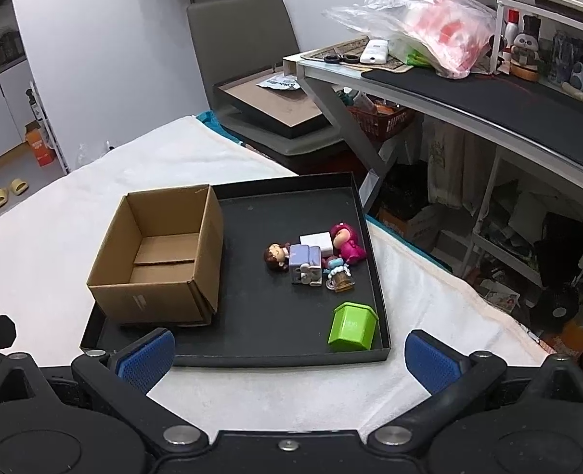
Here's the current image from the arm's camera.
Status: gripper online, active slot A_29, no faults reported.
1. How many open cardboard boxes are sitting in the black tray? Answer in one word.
One
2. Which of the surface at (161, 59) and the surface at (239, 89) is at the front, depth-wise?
The surface at (239, 89)
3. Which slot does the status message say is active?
Slot A_29
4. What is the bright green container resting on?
The bright green container is resting on the black tray.
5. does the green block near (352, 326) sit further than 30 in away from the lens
Nope
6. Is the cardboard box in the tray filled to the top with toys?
No, it looks empty.
